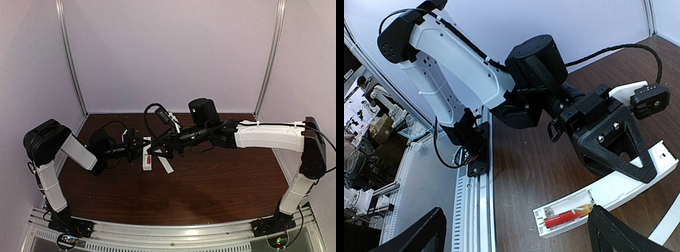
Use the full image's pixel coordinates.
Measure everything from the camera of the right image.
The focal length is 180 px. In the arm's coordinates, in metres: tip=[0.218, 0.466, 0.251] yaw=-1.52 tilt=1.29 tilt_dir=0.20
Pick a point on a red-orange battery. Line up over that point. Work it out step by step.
Red-orange battery: pixel (567, 215)
Where the gripper would land: (582, 250)
Error right in the image ≈ 0.016 m, ignoring height (the point only appears left of the landing spot because of the viewpoint)
Error up in the image ≈ 0.018 m
Image right, in the arm's axes = (cos(yaw), sin(yaw)) = (cos(-1.52), sin(-1.52)) = (0.051, -0.999)
Image up, in the arm's axes = (-sin(yaw), cos(yaw)) = (0.999, 0.051)
Move = error right × image right + error up × image up = 0.016 × (0.051, -0.999) + 0.018 × (0.999, 0.051) = (0.019, -0.015) m
New position = tip + move = (0.218, 0.466) + (0.019, -0.015) = (0.237, 0.451) m
Length of the move = √(0.019² + (-0.015)²) = 0.024 m
Lined up already (within 0.02 m)? 0.024 ≥ 0.02, so no
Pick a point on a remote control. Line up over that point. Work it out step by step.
Remote control: pixel (617, 191)
Where the gripper would land: (582, 250)
Error right in the image ≈ 0.064 m
Error up in the image ≈ 0.027 m
Image right, in the arm's axes = (cos(yaw), sin(yaw)) = (cos(-1.52), sin(-1.52)) = (0.051, -0.999)
Image up, in the arm's axes = (-sin(yaw), cos(yaw)) = (0.999, 0.051)
Move = error right × image right + error up × image up = 0.064 × (0.051, -0.999) + 0.027 × (0.999, 0.051) = (0.030, -0.063) m
New position = tip + move = (0.218, 0.466) + (0.030, -0.063) = (0.248, 0.403) m
Length of the move = √(0.030² + (-0.063)²) = 0.070 m
Lined up already (within 0.02 m)? 0.070 ≥ 0.02, so no
